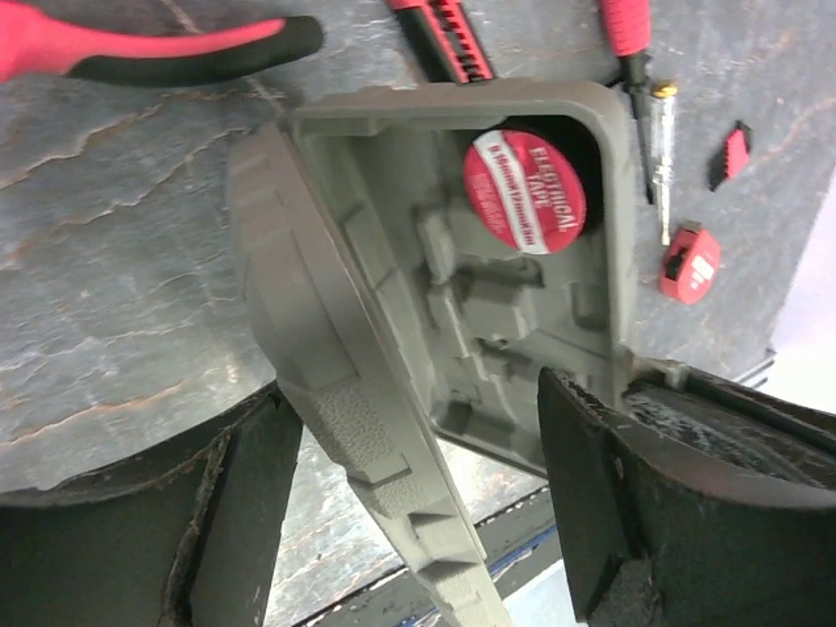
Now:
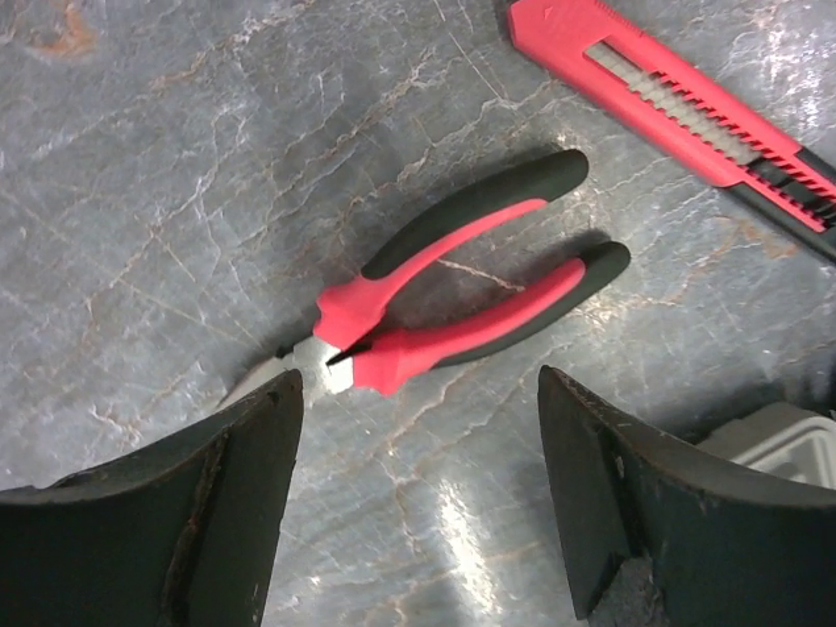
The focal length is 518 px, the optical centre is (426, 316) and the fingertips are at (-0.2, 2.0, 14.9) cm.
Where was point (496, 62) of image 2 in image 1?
out of view
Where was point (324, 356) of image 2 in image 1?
out of view
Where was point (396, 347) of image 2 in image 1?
[24, 5]
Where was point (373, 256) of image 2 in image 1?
out of view
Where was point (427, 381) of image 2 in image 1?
[61, 116]
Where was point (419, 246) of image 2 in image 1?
out of view
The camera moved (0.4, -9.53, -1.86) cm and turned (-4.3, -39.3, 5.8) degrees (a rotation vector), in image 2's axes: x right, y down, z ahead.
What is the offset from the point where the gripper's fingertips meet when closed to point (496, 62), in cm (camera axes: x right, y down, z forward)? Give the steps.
In image 1: out of view, so can't triangulate
Depth ~ 16.4 cm
Right of the camera = (x - centre x) * depth / focal length = (496 - 426) * 16.4 / 518 = 2.2 cm
Down from the camera = (y - centre y) * depth / focal length = (62 - 316) * 16.4 / 518 = -8.0 cm
Offset = (right, down, depth) - fingertips = (2.2, -8.0, 16.4) - (-0.2, 2.0, 14.9) = (2.4, -10.0, 1.5) cm
Between the fingers? no
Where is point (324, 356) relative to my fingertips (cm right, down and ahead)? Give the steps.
In image 1: out of view, so can't triangulate
Depth ~ 18.4 cm
Right of the camera = (x - centre x) * depth / focal length = (324 - 426) * 18.4 / 518 = -3.6 cm
Down from the camera = (y - centre y) * depth / focal length = (356 - 316) * 18.4 / 518 = 1.4 cm
Offset = (right, down, depth) - fingertips = (-3.6, 1.4, 18.4) - (-0.2, 2.0, 14.9) = (-3.4, -0.6, 3.5) cm
Between the fingers? no
